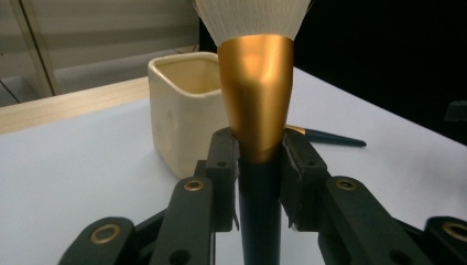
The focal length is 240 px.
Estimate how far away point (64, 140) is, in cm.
27.2
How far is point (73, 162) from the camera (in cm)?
25.1
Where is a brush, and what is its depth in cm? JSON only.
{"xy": [251, 25], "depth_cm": 6.8}
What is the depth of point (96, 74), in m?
1.609
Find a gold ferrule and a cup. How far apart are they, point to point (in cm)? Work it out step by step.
Gold ferrule: pixel (254, 55), depth ~ 6.9 cm
Cup: pixel (188, 116), depth ~ 19.8 cm
Offset across the image ~ 4.4 cm
Depth offset = 19.8 - 6.9 = 12.9 cm
Straight-line distance = sqrt(offset across the image**2 + depth offset**2) = sqrt(4.4**2 + 12.9**2) = 13.6 cm
